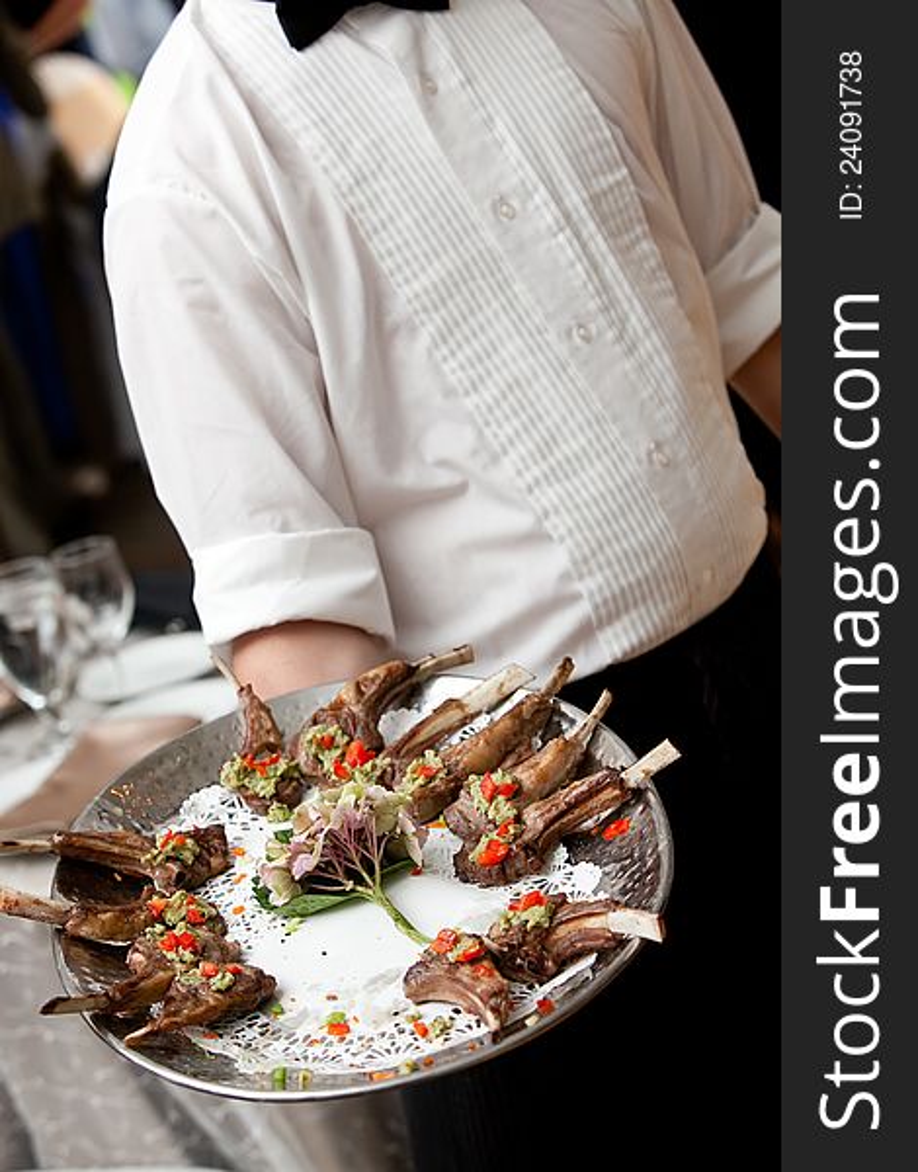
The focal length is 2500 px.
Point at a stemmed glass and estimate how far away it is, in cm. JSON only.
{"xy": [96, 594], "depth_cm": 238.9}
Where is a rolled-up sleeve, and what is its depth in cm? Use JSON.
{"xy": [235, 420], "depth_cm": 178.7}
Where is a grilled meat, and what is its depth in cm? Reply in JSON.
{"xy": [553, 821], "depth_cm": 157.8}
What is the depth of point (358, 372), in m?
1.845
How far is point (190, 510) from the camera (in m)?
1.815
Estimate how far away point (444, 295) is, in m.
1.879
